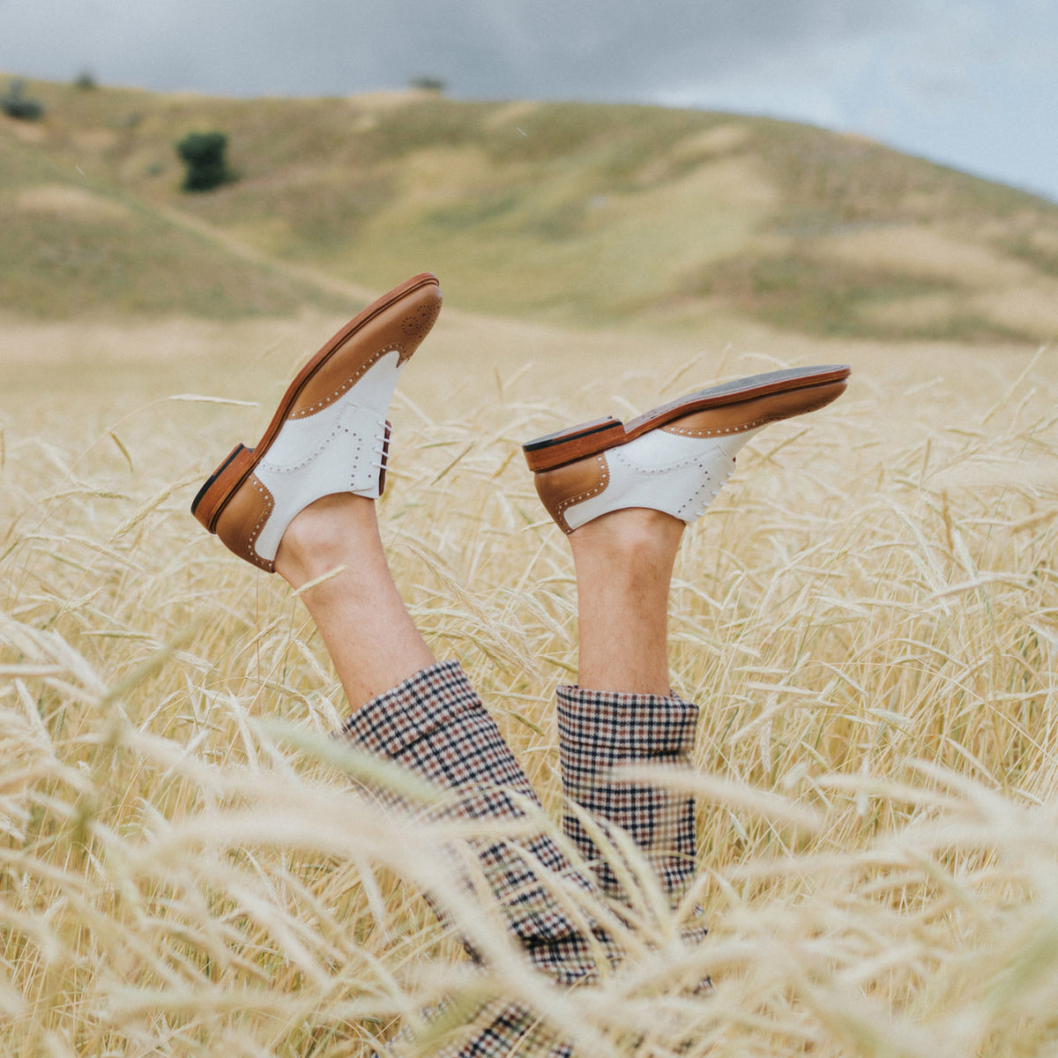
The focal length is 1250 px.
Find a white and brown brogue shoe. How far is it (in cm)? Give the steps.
Pixel: (671, 446)
Endpoints: (540, 497), (848, 374)
Apparent size = √((848 - 540)² + (497 - 374)²) = 332 px
Physical size ≈ 28.1 cm
Distance from the camera = focal length × physical size / apparent size = 1250 × 28.1 / 332 = 105.8 cm
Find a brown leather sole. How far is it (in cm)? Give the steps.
Pixel: (715, 398)
Endpoints: (525, 453), (848, 374)
Apparent size = √((848 - 525)² + (453 - 374)²) = 333 px
Physical size ≈ 28.4 cm
Distance from the camera = focal length × physical size / apparent size = 1250 × 28.4 / 333 = 106.6 cm
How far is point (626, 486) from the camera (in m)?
1.044
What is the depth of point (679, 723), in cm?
92.9
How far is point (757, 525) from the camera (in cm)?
138.4
